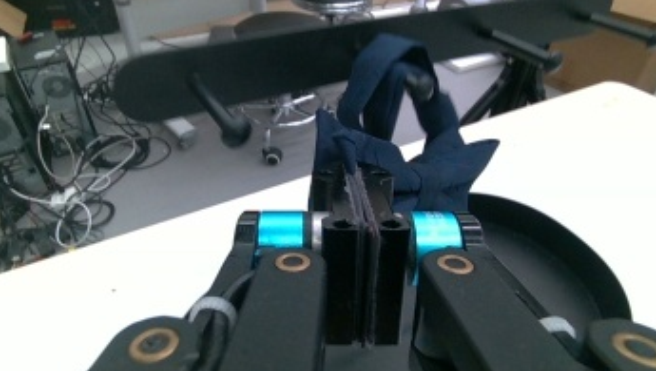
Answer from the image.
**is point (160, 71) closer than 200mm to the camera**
yes

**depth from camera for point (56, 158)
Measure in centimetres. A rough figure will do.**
139cm

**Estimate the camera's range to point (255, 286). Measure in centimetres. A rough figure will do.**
7cm

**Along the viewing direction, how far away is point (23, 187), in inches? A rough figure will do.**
48in

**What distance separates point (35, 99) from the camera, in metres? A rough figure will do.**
1.27m

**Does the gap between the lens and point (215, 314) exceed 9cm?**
no

